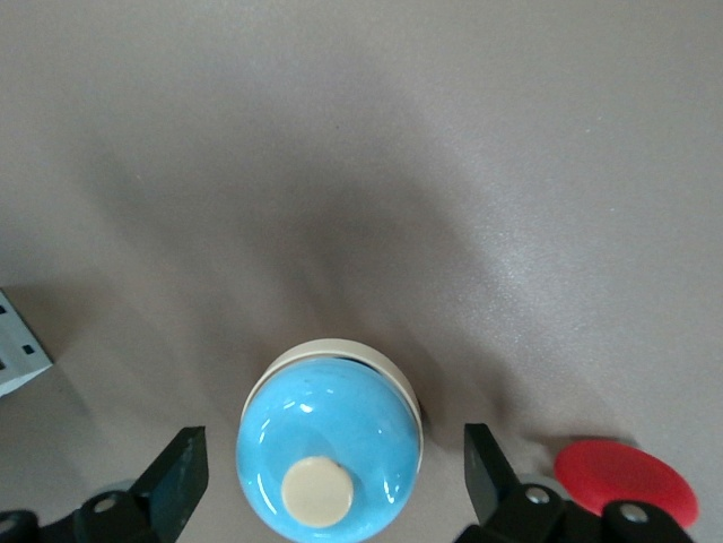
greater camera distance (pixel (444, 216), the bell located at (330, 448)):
pixel (444, 216)
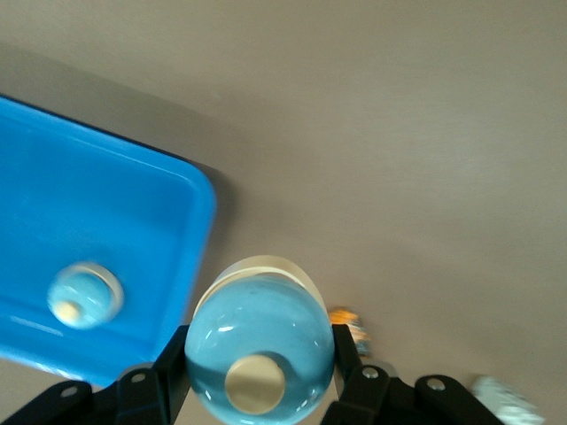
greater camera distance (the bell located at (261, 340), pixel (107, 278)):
pixel (107, 278)
